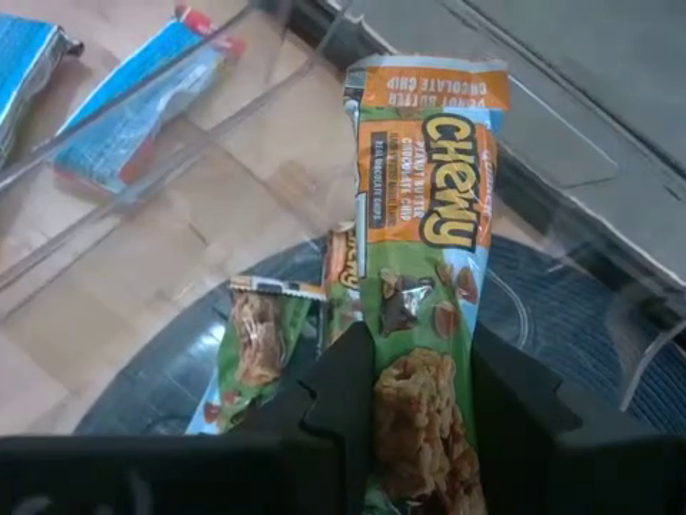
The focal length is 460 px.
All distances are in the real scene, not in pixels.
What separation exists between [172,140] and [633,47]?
2177 millimetres

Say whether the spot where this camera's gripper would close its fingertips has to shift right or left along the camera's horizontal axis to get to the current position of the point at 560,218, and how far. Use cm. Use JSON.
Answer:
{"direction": "right", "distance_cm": 11.9}

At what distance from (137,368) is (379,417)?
5.99 inches

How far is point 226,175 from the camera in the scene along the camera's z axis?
250mm

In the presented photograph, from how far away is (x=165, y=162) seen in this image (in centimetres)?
24.5

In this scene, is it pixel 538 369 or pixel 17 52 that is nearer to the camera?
pixel 538 369

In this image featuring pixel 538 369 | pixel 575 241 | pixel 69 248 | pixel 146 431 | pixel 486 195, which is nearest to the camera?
pixel 538 369

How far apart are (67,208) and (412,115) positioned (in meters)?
0.188

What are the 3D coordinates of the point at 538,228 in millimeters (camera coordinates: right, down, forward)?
(121, -18, 281)

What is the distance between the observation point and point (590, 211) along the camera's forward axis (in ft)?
0.907

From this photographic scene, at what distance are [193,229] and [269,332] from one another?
0.073 m

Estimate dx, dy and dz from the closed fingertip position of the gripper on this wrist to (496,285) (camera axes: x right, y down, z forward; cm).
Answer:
(7.0, -0.4, 14.6)

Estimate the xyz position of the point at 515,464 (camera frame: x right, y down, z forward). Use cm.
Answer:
(2.5, 3.0, 6.6)

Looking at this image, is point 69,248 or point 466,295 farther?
point 69,248

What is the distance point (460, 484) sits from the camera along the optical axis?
0.275ft

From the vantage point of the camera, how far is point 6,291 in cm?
20.6

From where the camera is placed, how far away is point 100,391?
0.649ft

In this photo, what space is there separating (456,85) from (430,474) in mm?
86

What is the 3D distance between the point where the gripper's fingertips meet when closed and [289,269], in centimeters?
13.0

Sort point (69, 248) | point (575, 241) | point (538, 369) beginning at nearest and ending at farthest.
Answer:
1. point (538, 369)
2. point (69, 248)
3. point (575, 241)

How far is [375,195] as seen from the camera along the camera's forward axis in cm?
9.9

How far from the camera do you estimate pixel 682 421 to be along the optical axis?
243mm

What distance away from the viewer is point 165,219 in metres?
0.233

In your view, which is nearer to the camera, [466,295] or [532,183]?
[466,295]

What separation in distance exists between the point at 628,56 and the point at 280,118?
6.731 feet

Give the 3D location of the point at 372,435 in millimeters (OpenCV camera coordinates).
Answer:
(6, 33, 85)

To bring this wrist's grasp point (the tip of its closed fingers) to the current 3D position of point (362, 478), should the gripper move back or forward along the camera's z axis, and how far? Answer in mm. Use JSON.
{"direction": "back", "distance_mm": 28}
